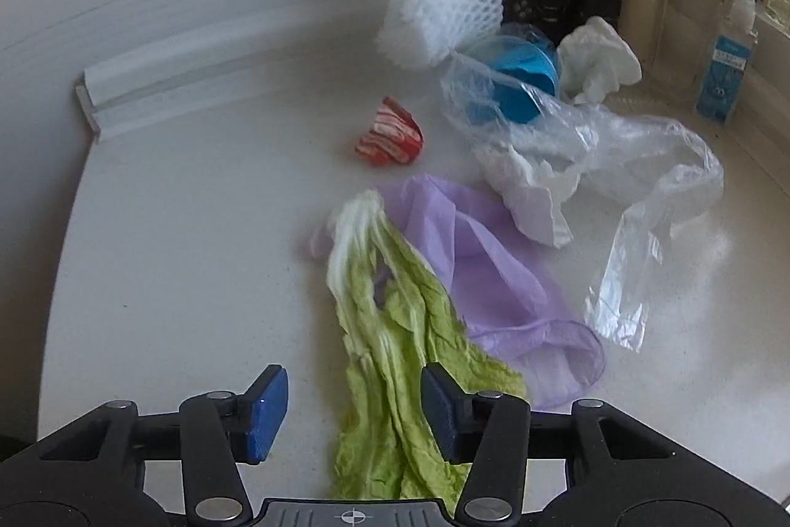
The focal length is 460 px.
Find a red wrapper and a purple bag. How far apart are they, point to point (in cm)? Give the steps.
Red wrapper: pixel (390, 140), depth ~ 28.8 cm
Purple bag: pixel (484, 270), depth ~ 22.2 cm
Difference across the image ~ 9.2 cm
Depth difference = 28.8 - 22.2 = 6.6 cm
Distance = sqrt(difference across the image**2 + depth difference**2) = sqrt(9.2**2 + 6.6**2) = 11.3 cm
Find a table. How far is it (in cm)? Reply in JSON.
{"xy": [182, 233], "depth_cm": 27.5}
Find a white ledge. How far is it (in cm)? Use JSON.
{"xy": [158, 85], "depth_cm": 34.9}
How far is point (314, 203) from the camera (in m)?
0.28
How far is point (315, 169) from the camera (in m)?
0.30
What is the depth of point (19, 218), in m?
0.41
